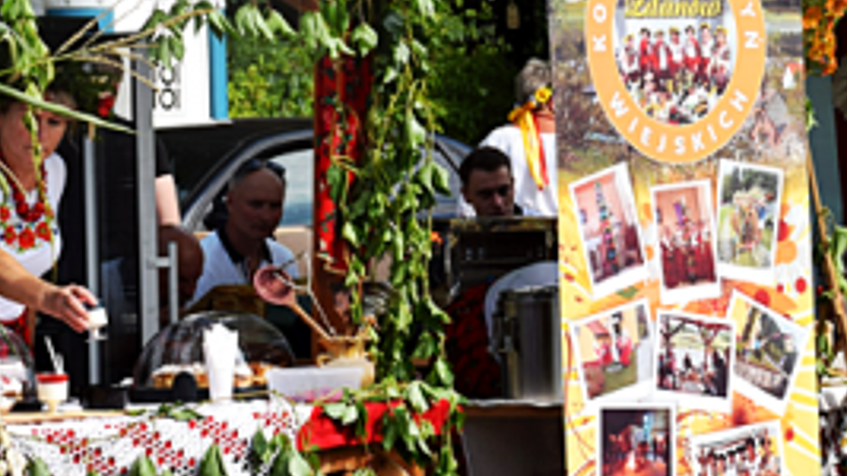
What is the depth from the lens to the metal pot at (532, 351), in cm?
709.0
